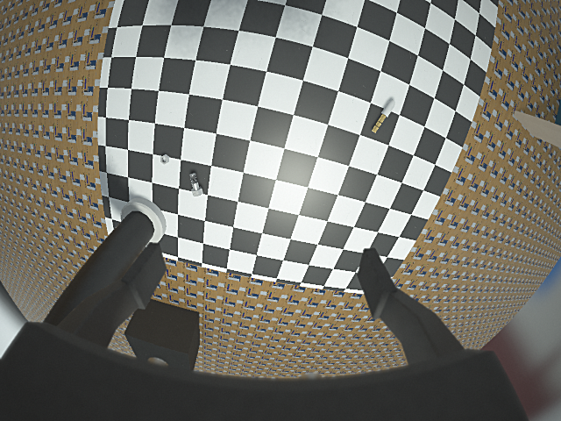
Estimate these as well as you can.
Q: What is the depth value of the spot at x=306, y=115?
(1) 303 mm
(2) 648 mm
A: (1)
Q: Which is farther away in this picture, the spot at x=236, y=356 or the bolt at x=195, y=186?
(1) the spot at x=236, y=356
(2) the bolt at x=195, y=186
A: (1)
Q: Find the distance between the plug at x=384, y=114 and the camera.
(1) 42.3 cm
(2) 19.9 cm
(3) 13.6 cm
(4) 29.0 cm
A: (4)
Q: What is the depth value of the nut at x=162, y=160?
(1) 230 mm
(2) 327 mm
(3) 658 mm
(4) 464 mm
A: (2)
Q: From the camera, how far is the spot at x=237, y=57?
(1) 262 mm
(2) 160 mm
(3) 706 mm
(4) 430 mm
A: (1)
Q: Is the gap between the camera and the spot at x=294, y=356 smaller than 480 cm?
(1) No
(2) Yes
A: (2)
